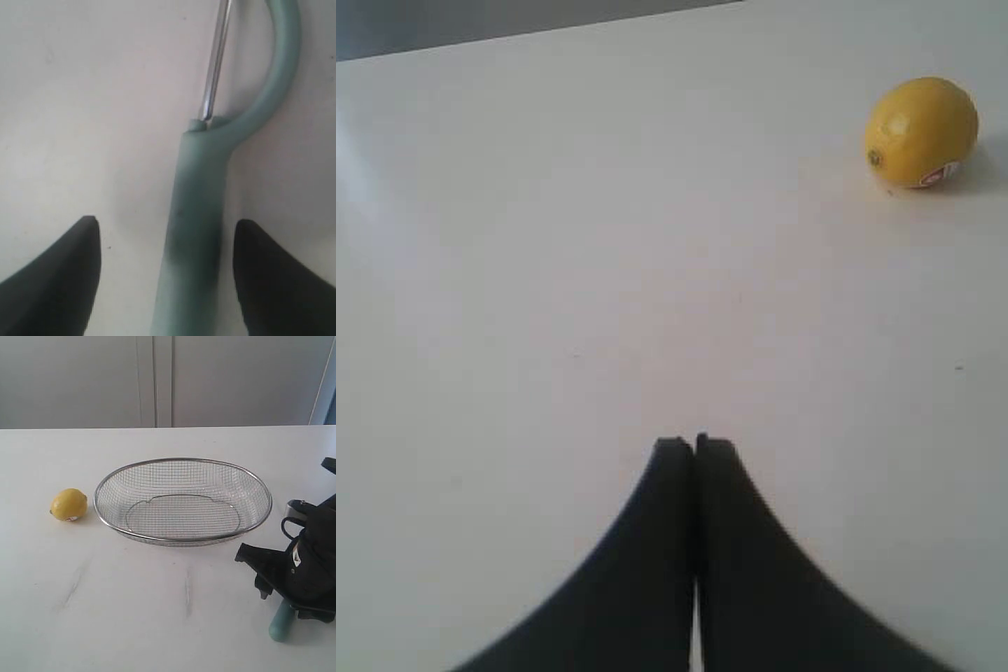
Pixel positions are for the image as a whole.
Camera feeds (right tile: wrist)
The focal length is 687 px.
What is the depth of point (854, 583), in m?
0.230
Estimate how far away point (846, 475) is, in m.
0.261
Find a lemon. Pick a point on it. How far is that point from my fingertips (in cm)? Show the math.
Where the fingertips would meet: at (693, 488), depth ≈ 12.0 cm
Lemon: at (923, 133), depth ≈ 36.1 cm
Forward = object depth - fingertip depth = 36.1 - 12.0 = 24.1 cm
Right of the fingertips ≈ 12.3 cm
Down from the fingertips ≈ -12.1 cm
Total distance = sqrt(forward^2 + right^2 + down^2) = sqrt(24.1^2 + 12.3^2 + (-12.1)^2) = 29.6 cm
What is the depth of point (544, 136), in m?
0.504
